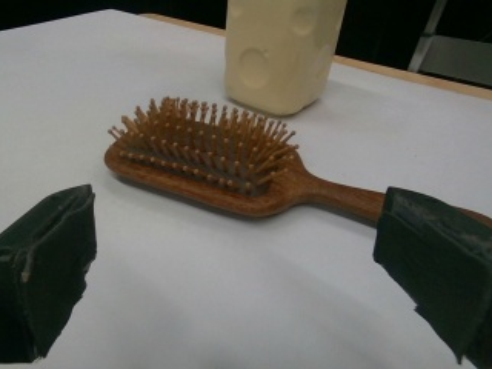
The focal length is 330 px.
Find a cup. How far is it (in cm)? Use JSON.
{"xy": [283, 49], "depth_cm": 26.4}
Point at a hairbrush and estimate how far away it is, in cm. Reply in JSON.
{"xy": [214, 157], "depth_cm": 20.7}
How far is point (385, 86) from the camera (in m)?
0.37
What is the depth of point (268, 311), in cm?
15.8
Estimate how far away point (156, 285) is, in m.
0.17
